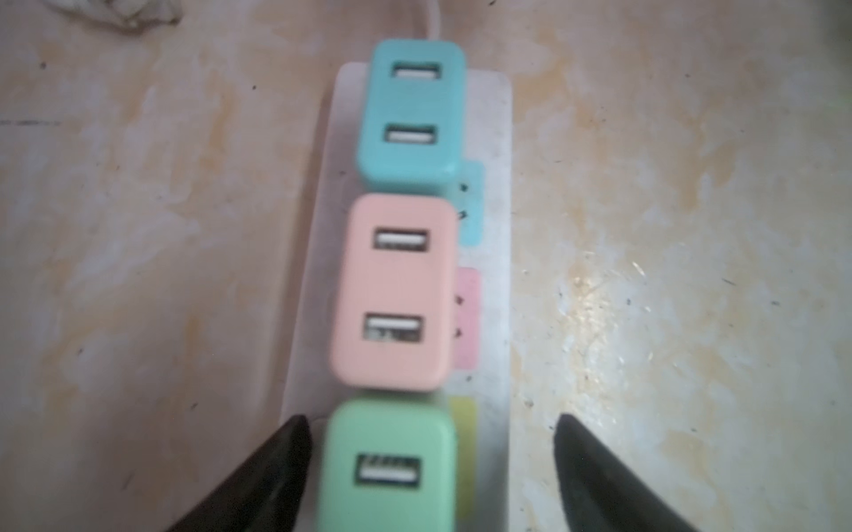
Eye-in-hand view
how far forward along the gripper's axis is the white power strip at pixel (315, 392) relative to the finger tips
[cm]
1.2 cm
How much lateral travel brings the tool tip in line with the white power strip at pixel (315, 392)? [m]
0.039 m to the left
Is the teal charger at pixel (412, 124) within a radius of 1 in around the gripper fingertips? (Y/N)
N
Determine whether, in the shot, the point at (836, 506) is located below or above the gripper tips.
below
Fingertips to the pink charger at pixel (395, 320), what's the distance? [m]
0.051 m
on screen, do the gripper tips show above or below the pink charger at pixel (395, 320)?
below
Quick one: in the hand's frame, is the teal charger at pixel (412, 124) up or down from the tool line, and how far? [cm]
8.3 cm up
